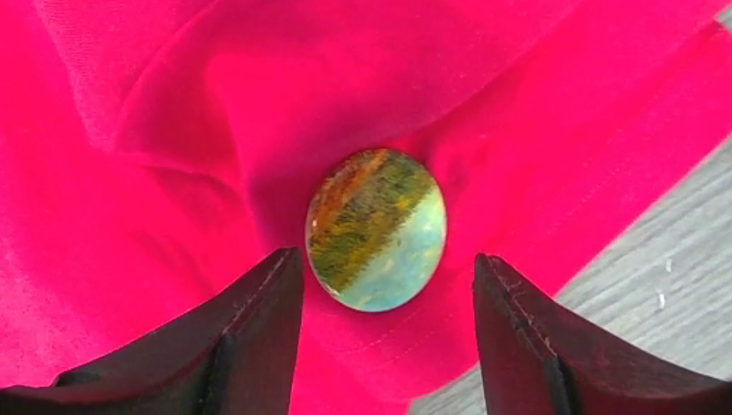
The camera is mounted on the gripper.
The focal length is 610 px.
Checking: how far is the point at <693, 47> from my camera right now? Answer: The point at <693, 47> sits 16.0 centimeters from the camera.
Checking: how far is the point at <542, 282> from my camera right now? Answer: The point at <542, 282> sits 17.5 centimeters from the camera.
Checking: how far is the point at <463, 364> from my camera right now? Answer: The point at <463, 364> sits 17.7 centimeters from the camera.
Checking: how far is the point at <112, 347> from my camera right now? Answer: The point at <112, 347> sits 17.6 centimeters from the camera.
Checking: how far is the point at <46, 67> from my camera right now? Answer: The point at <46, 67> sits 16.4 centimeters from the camera.
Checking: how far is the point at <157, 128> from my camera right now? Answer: The point at <157, 128> sits 14.2 centimeters from the camera.
